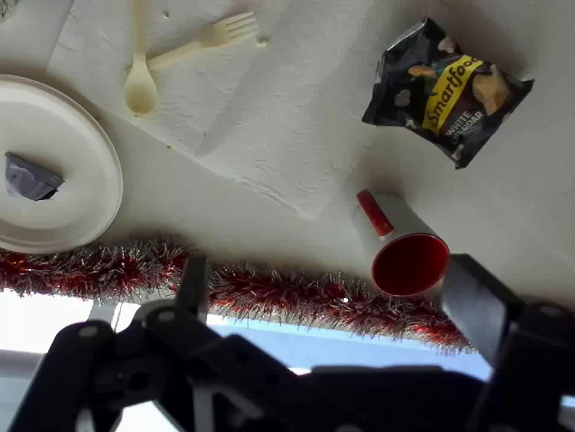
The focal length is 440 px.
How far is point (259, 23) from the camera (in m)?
0.46
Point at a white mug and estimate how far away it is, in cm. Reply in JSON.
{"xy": [398, 216], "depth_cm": 50.8}
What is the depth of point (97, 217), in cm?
55.5
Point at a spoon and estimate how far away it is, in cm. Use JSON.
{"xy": [141, 90], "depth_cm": 48.3}
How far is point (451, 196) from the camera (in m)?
0.58
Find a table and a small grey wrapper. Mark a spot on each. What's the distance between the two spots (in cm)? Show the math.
Table: at (567, 152), depth ≈ 55.0 cm
Small grey wrapper: at (31, 176), depth ≈ 51.4 cm
Offset across the image ≈ 65.4 cm
Depth offset = 55.0 - 51.4 = 3.6 cm
Distance = √(offset across the image² + depth offset²) = √(65.4² + 3.6²) = 65.5 cm
